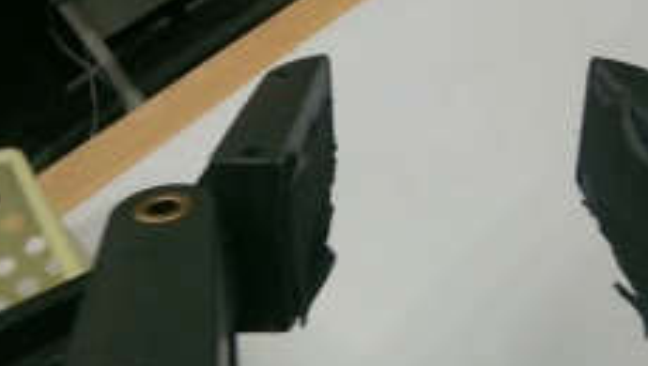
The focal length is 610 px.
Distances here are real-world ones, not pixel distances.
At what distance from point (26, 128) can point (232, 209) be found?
1.88 m

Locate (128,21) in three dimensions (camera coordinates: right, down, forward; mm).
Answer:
(-525, -444, 1728)

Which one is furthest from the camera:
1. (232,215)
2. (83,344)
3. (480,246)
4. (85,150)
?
(85,150)

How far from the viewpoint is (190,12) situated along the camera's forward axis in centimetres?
216.5

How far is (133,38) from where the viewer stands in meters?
1.77

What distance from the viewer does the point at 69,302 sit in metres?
0.08

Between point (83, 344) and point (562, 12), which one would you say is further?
point (562, 12)

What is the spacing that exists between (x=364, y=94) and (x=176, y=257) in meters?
0.31

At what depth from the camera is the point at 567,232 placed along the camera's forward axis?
0.813 feet

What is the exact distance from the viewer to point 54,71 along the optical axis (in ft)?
5.66

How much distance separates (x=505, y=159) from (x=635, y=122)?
0.689 feet

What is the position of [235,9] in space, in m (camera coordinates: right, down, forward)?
(-0.295, -0.592, 2.106)

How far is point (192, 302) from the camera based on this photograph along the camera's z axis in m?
0.06

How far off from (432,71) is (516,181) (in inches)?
4.30

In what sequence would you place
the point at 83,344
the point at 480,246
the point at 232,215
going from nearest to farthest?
1. the point at 83,344
2. the point at 232,215
3. the point at 480,246

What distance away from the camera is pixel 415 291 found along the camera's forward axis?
0.846 ft

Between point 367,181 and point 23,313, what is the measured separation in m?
0.24

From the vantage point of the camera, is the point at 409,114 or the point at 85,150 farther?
the point at 85,150

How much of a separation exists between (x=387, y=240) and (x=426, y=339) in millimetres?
55

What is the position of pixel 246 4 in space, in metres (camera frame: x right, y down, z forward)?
(-0.258, -0.612, 2.102)

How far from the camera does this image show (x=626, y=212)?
8.6 centimetres

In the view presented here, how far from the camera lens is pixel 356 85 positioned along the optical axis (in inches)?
14.84
